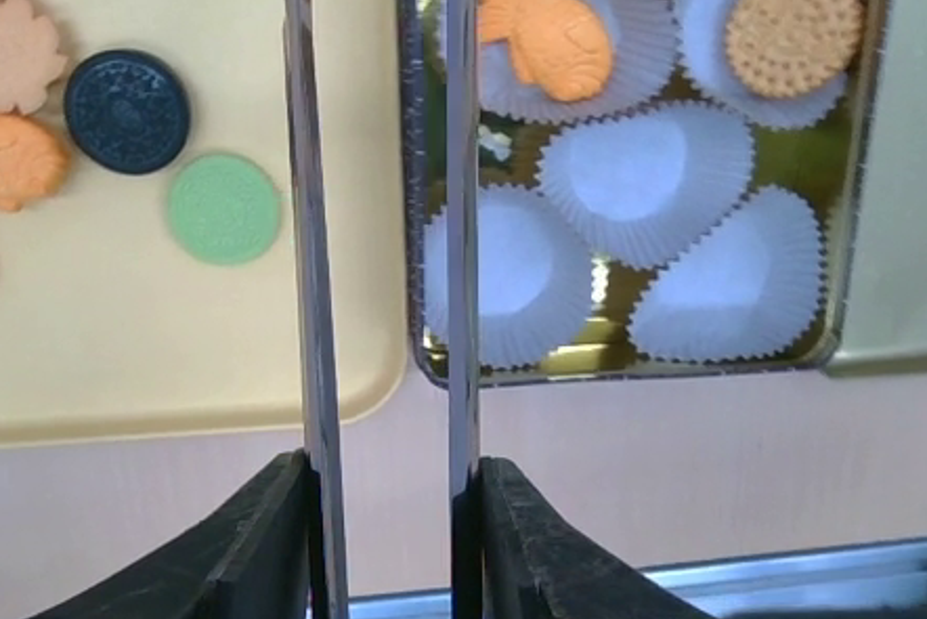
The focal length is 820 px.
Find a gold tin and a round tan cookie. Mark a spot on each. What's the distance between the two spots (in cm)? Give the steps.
Gold tin: at (653, 372), depth ≈ 33.5 cm
Round tan cookie: at (793, 30), depth ≈ 30.5 cm
Difference across the image ≈ 13.6 cm
Depth difference = 33.5 − 30.5 = 3.0 cm
Distance = √(difference across the image² + depth difference²) = √(13.6² + 3.0²) = 13.9 cm
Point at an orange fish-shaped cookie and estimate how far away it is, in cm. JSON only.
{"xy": [546, 34], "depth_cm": 30.4}
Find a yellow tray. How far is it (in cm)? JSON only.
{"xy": [128, 372], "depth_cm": 35.1}
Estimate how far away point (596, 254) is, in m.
0.33
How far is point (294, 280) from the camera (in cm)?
34.5
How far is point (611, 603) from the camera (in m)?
0.08
